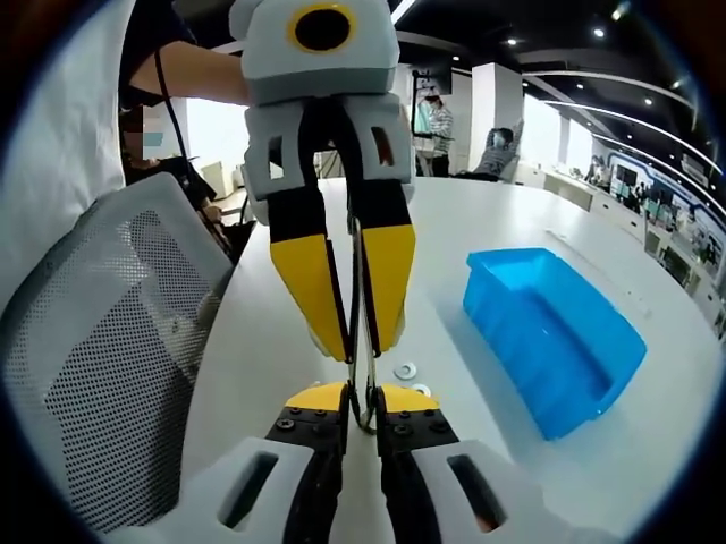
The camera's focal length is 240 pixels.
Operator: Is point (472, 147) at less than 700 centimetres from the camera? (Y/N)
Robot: Y.
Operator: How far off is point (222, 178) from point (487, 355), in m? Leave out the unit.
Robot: 4.104
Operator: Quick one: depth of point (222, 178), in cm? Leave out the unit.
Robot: 310.1
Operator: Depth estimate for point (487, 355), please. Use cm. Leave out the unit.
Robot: 16.6
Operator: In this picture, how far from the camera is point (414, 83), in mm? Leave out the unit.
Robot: 1422
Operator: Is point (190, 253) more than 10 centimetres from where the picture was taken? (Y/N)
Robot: Y.
